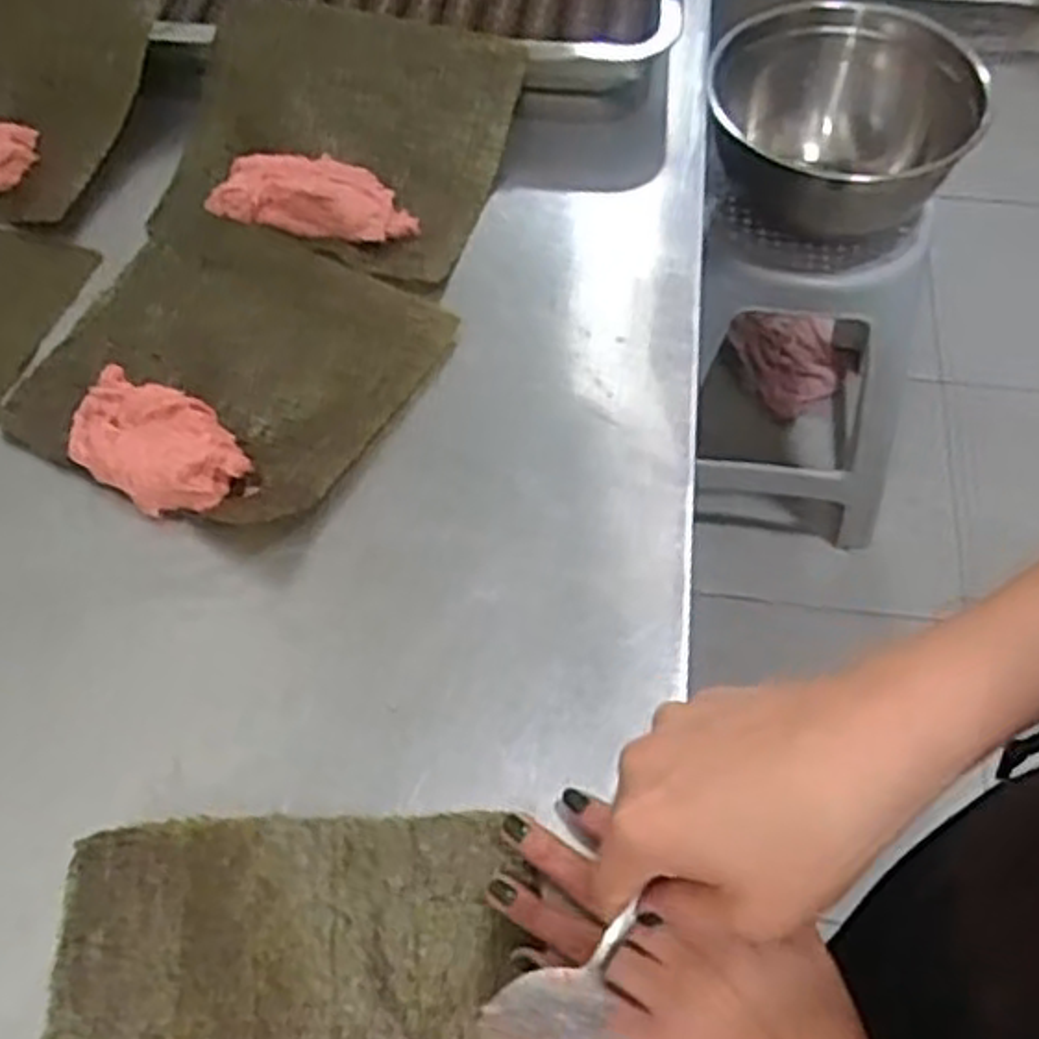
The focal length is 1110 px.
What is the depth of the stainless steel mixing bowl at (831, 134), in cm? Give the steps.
Edges: (708, 107), (989, 107)
Actual size ~ 29.7 cm
Apparent size = 989 - 708 = 281 px
Depth = focal length * actual size / apparent size = 1110 * 29.7 / 281 = 117.3 cm
